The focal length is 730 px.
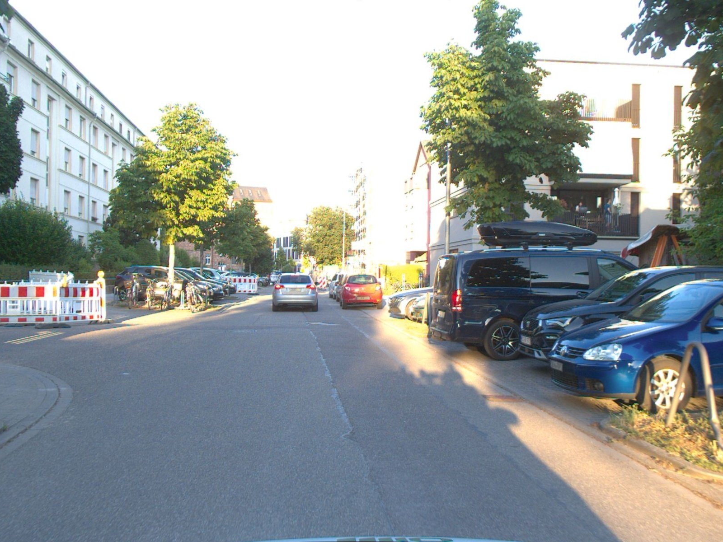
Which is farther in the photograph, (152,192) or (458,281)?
(152,192)

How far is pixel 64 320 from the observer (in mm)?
18884

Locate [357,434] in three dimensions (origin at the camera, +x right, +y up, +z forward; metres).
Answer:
(-0.04, -1.52, 7.15)

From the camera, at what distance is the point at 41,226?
36.3 meters

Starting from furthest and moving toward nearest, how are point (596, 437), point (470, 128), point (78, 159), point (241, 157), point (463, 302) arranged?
point (78, 159)
point (241, 157)
point (470, 128)
point (463, 302)
point (596, 437)

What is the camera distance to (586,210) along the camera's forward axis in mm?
45436

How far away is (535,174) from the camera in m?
17.4

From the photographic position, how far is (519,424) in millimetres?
7812

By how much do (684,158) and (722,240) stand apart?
2.43m

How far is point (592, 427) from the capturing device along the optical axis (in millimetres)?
7641

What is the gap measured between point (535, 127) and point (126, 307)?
16.7 meters

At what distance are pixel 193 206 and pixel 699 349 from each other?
73.1 feet

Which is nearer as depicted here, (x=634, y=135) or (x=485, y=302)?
(x=485, y=302)

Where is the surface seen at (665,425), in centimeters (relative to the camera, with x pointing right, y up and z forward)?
(298, -144, 718)

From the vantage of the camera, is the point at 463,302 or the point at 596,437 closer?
the point at 596,437

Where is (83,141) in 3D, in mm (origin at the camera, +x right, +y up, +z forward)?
(-22040, 9791, 57724)

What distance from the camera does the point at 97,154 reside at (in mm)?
61941

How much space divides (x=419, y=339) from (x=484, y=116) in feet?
17.8

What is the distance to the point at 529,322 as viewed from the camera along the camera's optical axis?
1172 centimetres

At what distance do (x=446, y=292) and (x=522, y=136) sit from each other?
5666mm

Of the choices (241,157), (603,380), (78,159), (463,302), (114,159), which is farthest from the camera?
(114,159)

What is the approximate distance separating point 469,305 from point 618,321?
3.88 metres

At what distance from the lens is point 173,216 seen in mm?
28175
